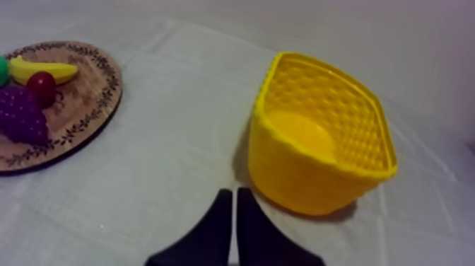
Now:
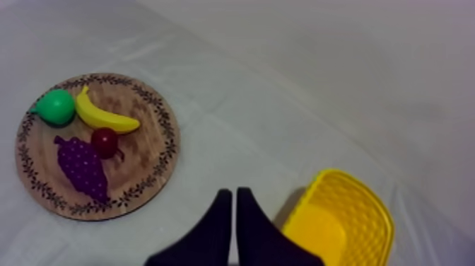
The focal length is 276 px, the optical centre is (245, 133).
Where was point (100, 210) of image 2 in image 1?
[41, 154]
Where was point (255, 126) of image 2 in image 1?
[198, 57]
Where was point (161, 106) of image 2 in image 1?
[98, 54]
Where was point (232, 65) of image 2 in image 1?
[163, 19]
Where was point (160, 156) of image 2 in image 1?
[103, 92]
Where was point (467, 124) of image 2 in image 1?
[407, 11]
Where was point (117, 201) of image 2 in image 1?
[60, 141]
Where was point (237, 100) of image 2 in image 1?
[174, 41]
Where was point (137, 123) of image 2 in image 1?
[74, 68]
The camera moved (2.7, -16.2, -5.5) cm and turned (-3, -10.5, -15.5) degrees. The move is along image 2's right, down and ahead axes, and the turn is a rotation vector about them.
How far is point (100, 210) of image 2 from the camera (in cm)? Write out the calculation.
In image 1: (41, 154)
Lens distortion: too large to triangulate
Depth by eye: about 35.3 cm
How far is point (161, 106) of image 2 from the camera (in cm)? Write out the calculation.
In image 1: (98, 54)
Lens distortion: too large to triangulate
Depth by eye: about 49.7 cm
